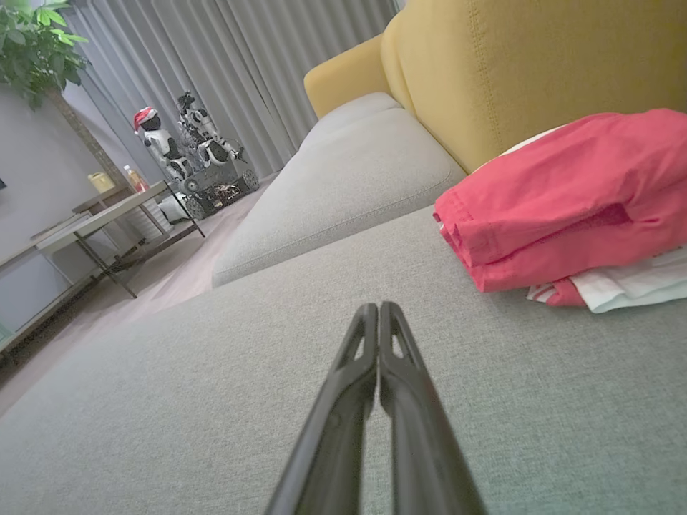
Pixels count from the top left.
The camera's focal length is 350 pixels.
Measured point to point, pixel (171, 222) and the garment at (602, 194) are 152 in apart.
From the viewpoint of this photo, the low table at (102, 215) is 81 in away.
The Euclidean distance from the low table at (102, 215) to the plant at (24, 43) measures 66 in.
Comparing how far pixel (171, 222) and pixel (603, 237) are from the camera, the farther is pixel (171, 222).
